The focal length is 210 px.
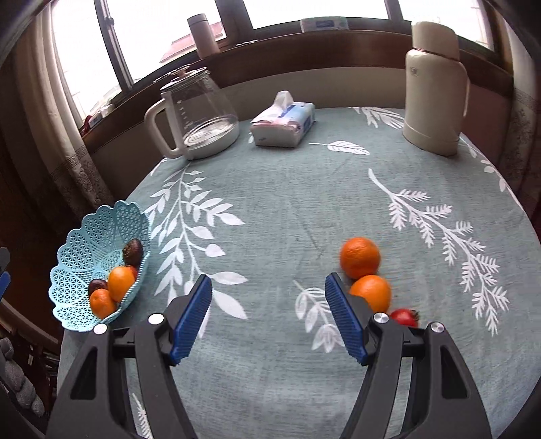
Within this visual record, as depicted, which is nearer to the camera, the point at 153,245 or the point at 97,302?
the point at 97,302

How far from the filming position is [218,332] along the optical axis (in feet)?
0.567

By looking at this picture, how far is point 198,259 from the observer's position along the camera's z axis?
23.7cm

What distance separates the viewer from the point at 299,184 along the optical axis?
0.280 meters

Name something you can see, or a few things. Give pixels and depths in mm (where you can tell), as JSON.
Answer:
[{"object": "round table", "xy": [287, 203], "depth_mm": 263}, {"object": "cream thermos", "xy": [434, 88]}, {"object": "glass kettle", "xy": [199, 115]}, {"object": "red tomato", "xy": [403, 316], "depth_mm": 122}, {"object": "tissue pack", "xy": [283, 125], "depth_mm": 333}, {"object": "light blue lattice basket", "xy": [84, 243]}]

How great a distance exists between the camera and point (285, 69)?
45.6cm

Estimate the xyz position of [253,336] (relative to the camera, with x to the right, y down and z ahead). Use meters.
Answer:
(-0.013, 0.101, 0.164)

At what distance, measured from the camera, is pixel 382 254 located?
0.184m

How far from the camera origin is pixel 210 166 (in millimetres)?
383

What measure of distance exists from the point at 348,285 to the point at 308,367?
0.269ft

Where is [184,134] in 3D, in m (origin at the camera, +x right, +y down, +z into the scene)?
(-0.181, -0.191, 0.394)

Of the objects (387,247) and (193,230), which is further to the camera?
(193,230)

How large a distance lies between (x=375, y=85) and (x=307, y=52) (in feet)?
0.682

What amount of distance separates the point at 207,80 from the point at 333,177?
31.7cm

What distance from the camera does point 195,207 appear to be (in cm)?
30.4

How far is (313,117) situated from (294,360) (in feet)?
1.426

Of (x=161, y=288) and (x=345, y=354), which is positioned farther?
(x=161, y=288)

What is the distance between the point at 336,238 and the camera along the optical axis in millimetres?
212
